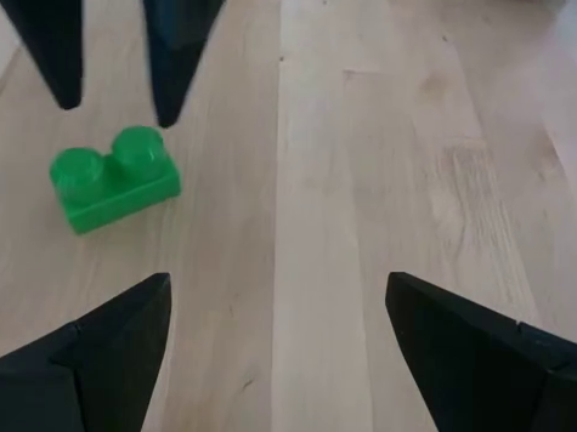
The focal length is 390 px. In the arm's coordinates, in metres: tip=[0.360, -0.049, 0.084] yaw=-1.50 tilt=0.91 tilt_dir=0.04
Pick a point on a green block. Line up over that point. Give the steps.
Green block: pixel (108, 186)
Where the gripper would land: (255, 359)
Offset right in the image ≈ -0.077 m
Offset up in the image ≈ 0.082 m
Image right, in the arm's axes = (cos(yaw), sin(yaw)) = (cos(-1.50), sin(-1.50)) = (0.071, -0.997)
Image up, in the arm's axes = (-sin(yaw), cos(yaw)) = (0.997, 0.071)
Move = offset right × image right + offset up × image up = -0.077 × (0.071, -0.997) + 0.082 × (0.997, 0.071) = (0.076, 0.083) m
Target = tip + move = (0.360, -0.049) + (0.076, 0.083) = (0.436, 0.034) m
Length of the move = √(0.076² + 0.083²) = 0.113 m
Lined up already (within 0.02 m)? 0.113 ≥ 0.02, so no
